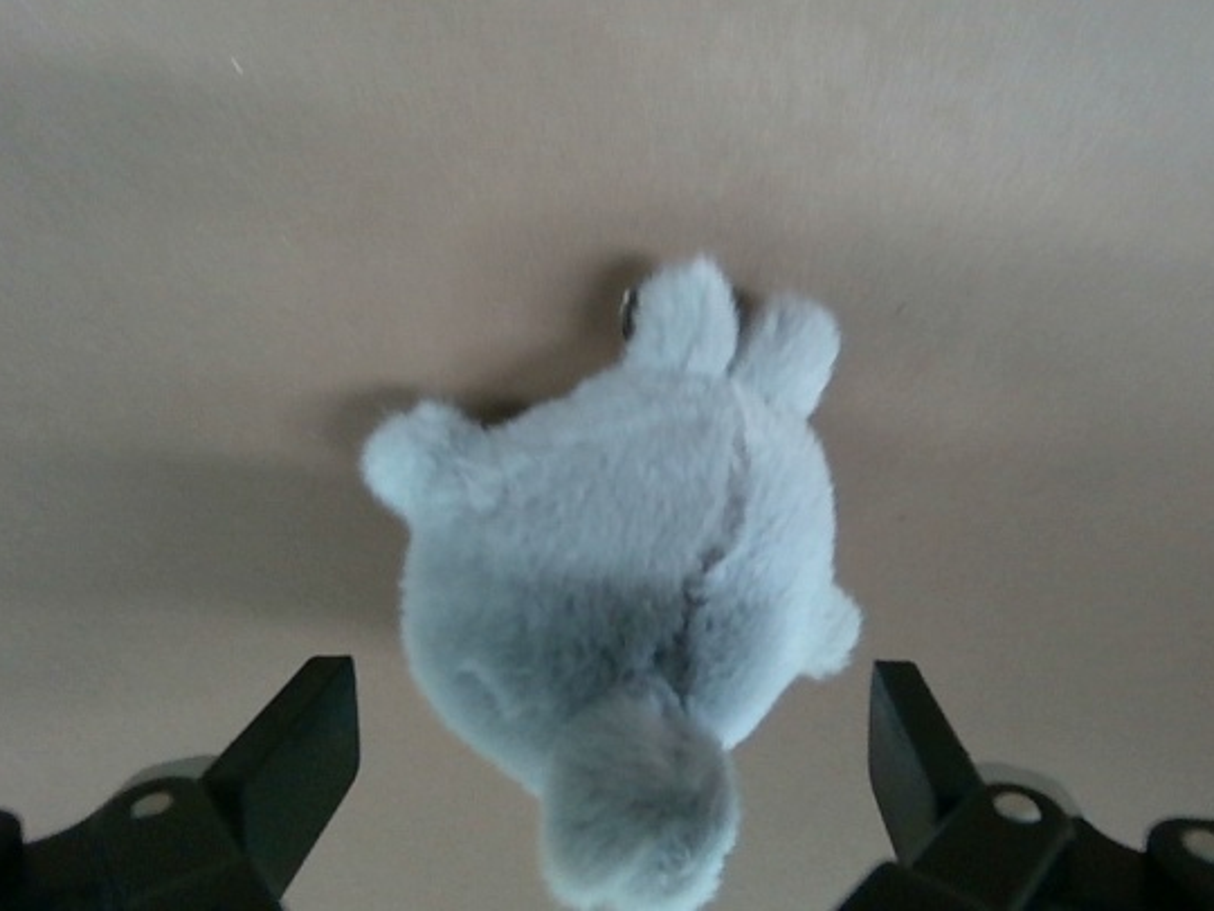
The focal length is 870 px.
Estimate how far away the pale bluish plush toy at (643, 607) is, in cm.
17.2
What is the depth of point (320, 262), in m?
0.186
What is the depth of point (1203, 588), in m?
0.263
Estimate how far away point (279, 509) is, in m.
0.200
